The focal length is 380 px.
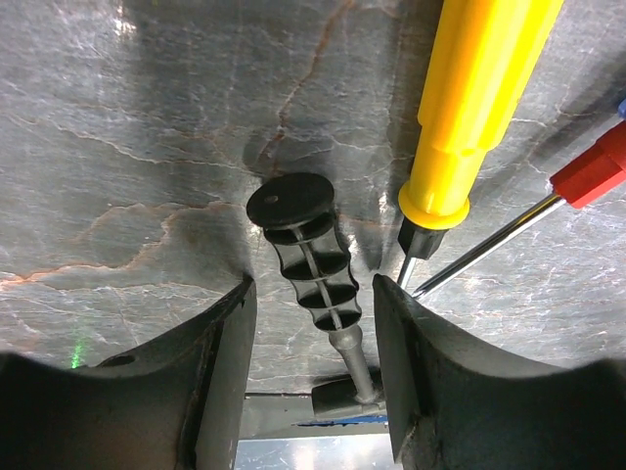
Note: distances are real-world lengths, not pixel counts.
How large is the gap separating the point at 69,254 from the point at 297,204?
0.078 m

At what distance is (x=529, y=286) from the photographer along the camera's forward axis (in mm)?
178

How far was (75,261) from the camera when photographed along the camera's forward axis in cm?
12.5

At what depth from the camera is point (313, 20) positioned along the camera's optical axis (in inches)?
2.92

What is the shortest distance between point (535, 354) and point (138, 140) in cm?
28.2

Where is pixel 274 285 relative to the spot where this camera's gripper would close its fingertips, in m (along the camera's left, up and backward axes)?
(0.015, 0.000, -0.001)

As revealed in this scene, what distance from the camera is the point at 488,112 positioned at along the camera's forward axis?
0.249ft

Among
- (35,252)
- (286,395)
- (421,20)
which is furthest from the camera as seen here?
(286,395)

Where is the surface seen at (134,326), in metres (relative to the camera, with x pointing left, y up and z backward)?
(0.080, -0.039, -0.164)

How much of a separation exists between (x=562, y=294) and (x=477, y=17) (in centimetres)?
17.1

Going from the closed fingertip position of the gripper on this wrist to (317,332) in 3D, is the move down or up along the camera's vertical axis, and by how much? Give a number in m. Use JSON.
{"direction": "down", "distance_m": 0.028}

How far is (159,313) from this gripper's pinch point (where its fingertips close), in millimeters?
65

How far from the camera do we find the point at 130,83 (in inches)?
3.15

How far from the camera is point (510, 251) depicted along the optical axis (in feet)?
0.497

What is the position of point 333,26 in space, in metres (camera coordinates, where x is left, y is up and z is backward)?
(-0.003, 0.042, -0.076)

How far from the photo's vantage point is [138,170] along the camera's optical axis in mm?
98

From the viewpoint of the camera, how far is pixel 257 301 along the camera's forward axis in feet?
0.522

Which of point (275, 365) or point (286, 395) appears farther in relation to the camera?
point (286, 395)

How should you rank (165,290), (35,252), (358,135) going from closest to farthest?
(358,135), (35,252), (165,290)

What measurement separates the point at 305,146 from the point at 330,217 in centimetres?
2.0

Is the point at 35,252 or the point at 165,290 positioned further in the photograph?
the point at 165,290

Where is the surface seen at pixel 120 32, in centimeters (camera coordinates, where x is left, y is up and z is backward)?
(3.8, 3.9, -7.2)

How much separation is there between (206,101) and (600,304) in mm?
224

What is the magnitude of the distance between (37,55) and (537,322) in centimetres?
24.3

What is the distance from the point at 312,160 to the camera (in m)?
0.103

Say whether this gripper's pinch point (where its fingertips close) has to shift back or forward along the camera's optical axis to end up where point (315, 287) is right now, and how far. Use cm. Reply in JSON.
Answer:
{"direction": "back", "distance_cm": 2.3}

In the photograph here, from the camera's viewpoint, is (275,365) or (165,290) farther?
(275,365)
